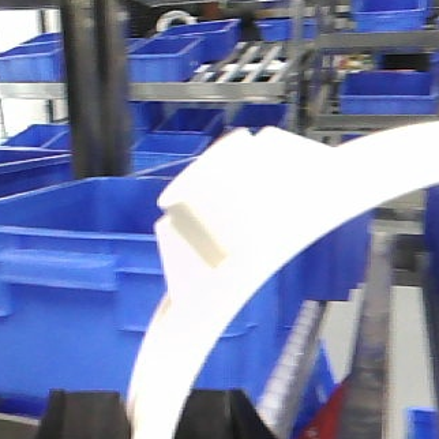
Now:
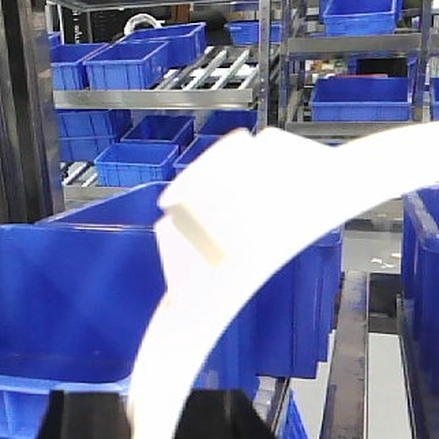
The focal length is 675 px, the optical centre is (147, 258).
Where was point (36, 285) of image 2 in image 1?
[122, 227]
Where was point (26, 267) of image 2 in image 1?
[115, 213]
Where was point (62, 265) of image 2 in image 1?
[144, 210]
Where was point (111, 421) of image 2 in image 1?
on the gripper
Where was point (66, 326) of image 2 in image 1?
hidden
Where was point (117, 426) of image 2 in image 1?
on the gripper
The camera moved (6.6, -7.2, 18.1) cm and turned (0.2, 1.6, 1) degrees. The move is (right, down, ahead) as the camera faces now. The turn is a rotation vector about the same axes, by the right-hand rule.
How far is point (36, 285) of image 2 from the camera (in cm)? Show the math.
In image 1: (122, 227)
Lens distortion: small
With the camera's turn undone = (122, 227) rotated by (-0.2, -1.6, -1) degrees = (103, 230)
Parallax in x = 103 − 36 = 67 px
Pixels from centre = 103 − 147 = -44 px
Depth = (focal length × move right − pixels from centre × move ahead) ÷ parallax = (675 × 6.6 − (-44) × 18.1) ÷ 67 = (4455 − (-796.4)) ÷ 67 = 5251.4 ÷ 67 = 78.4 cm
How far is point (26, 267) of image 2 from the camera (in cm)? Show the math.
In image 1: (115, 213)
Lens distortion: small
With the camera's turn undone = (115, 213) rotated by (-0.2, -1.6, -1) degrees = (95, 216)
Parallax in x = 95 − 26 = 69 px
Pixels from centre = 95 − 147 = -52 px
Depth = (focal length × move right − pixels from centre × move ahead) ÷ parallax = (675 × 6.6 − (-52) × 18.1) ÷ 69 = (4455 − (-941.2)) ÷ 69 = 5396.2 ÷ 69 = 78.2 cm
